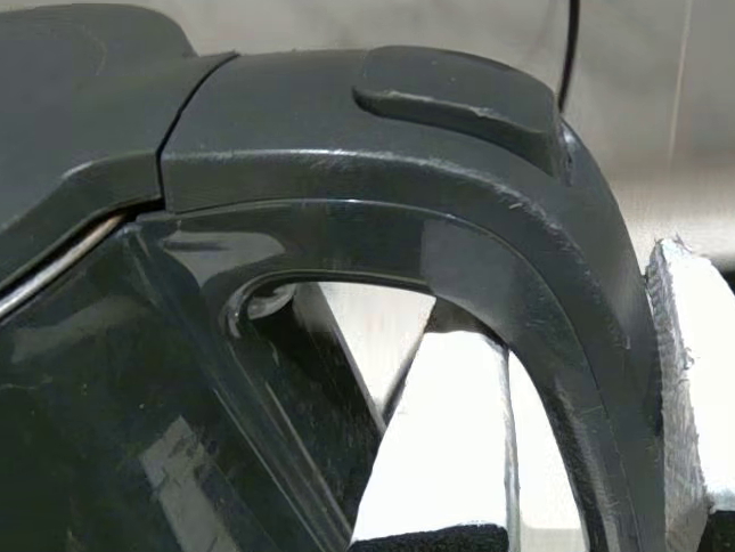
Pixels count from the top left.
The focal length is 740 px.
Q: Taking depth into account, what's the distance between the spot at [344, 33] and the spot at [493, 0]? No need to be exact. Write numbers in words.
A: ninety-nine millimetres
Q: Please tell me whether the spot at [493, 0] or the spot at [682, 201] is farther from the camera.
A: the spot at [682, 201]
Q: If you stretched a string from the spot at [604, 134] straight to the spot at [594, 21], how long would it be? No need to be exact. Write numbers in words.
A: eighty-seven millimetres
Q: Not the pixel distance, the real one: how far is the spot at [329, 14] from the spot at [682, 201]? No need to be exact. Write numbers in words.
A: two hundred ninety-three millimetres
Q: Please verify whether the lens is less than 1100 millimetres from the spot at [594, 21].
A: yes
